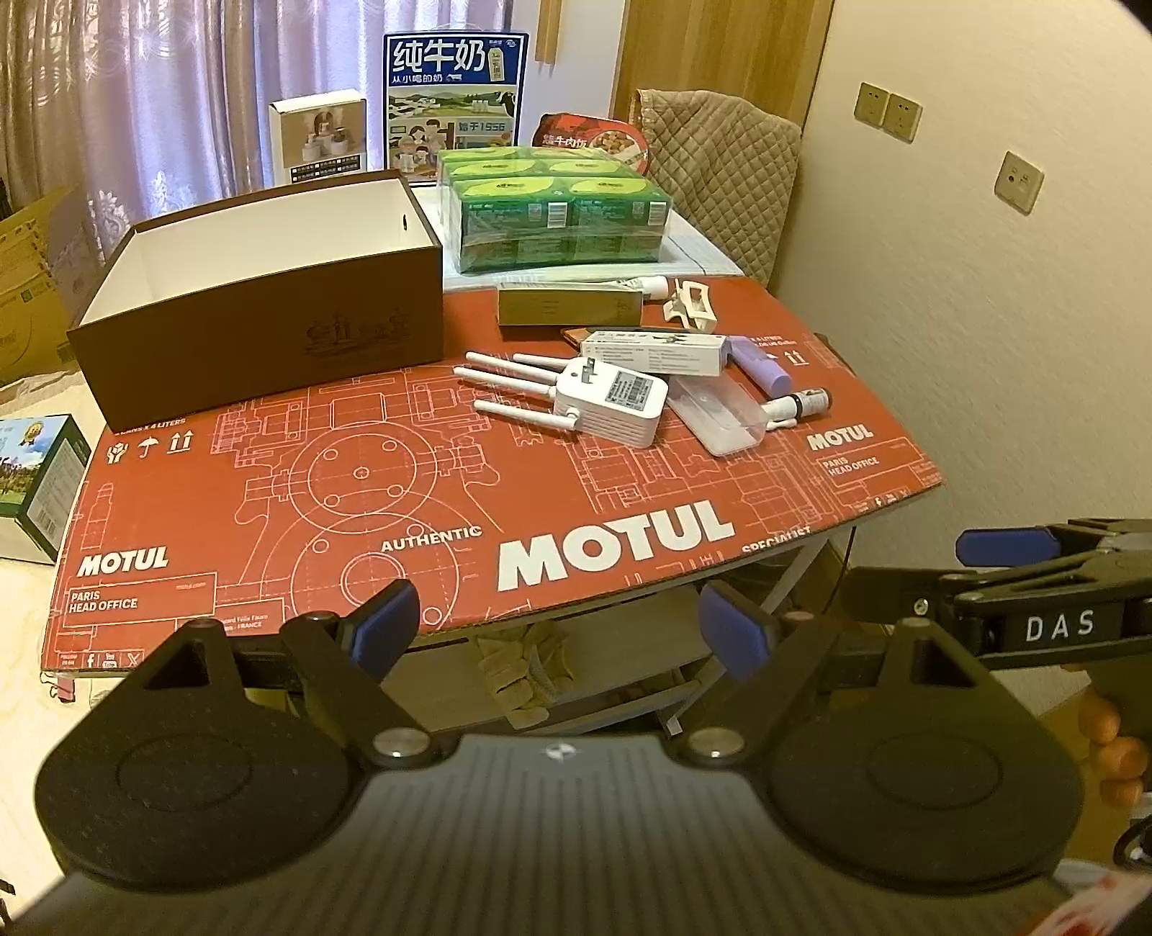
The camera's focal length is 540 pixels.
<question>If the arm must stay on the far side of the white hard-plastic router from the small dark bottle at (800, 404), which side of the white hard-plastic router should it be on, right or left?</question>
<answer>left</answer>
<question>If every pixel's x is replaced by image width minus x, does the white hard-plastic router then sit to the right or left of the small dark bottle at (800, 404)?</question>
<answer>right</answer>
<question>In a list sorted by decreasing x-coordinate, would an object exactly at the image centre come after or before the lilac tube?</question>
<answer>after</answer>
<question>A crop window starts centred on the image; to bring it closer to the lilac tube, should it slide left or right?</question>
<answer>right</answer>
